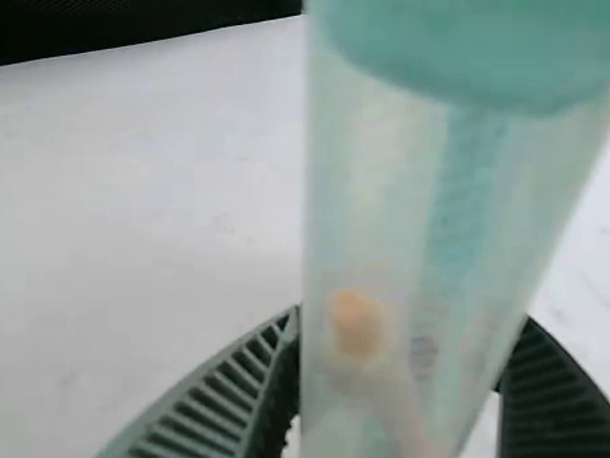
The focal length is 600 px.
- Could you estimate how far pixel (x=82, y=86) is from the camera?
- 39.8 centimetres.
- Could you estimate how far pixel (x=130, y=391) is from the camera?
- 25.1 centimetres.
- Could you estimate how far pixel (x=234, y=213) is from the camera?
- 31.5 centimetres.
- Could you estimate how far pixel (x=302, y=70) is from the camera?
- 40.1 centimetres.
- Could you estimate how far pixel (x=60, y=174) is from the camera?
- 34.2 centimetres.
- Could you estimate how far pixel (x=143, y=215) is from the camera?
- 31.7 centimetres.
